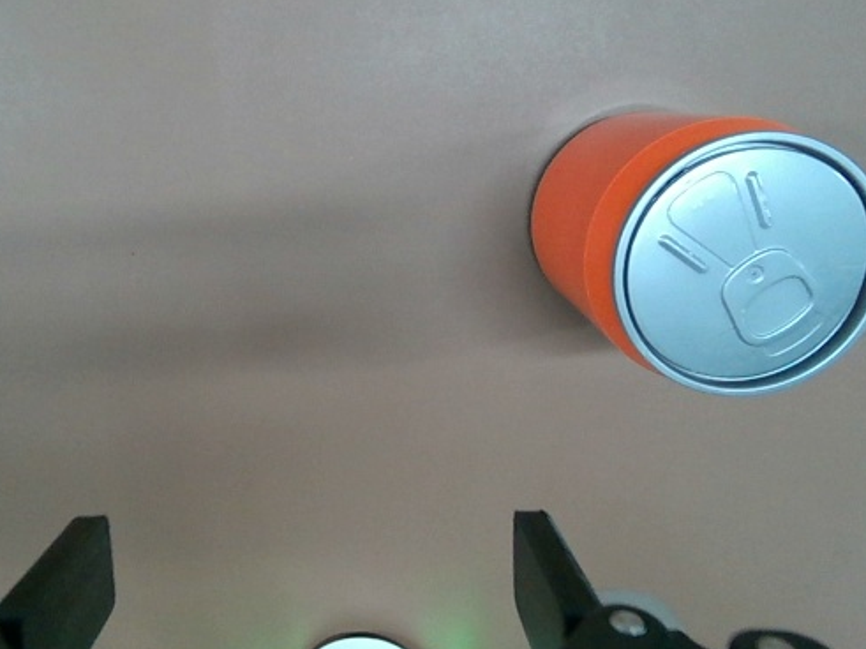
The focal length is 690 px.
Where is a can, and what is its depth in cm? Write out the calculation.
Position in the image: (720, 244)
Edges: (649, 368), (767, 119)
Span in the image = √((767 − 649)² + (368 − 119)²) = 276 px
Actual span ≈ 16.3 cm
Distance from the camera = focal length × actual span / span in the image = 690 × 16.3 / 276 = 40.8 cm
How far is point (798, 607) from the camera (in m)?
0.69
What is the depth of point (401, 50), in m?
0.58
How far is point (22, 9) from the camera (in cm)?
57.8
